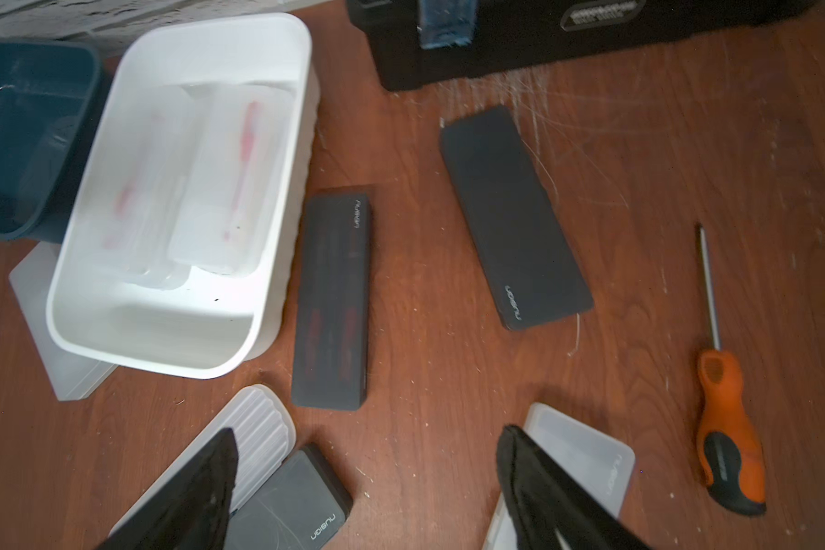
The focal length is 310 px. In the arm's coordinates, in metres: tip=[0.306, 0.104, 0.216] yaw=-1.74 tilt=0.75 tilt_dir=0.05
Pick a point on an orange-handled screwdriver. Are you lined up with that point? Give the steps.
Orange-handled screwdriver: pixel (727, 429)
Going straight down, the gripper lands at: (415, 387)
Gap right in the image ~ 0.218 m
Gap up in the image ~ -0.018 m
Image right, in the arm's axes = (cos(yaw), sin(yaw)) = (cos(-1.74), sin(-1.74)) = (-0.168, -0.986)
Image up, in the arm's axes = (-sin(yaw), cos(yaw)) = (0.986, -0.168)
Move = gap right * image right + gap up * image up = 0.218 * (-0.168, -0.986) + (-0.018) * (0.986, -0.168) = (-0.054, -0.212) m
Goal = tip + move = (0.306, 0.104) + (-0.054, -0.212) = (0.252, -0.108) m
Distance to move = sqrt((-0.054)**2 + (-0.212)**2) = 0.219 m
Lined up (within 0.02 m)? 0.219 >= 0.02, so no
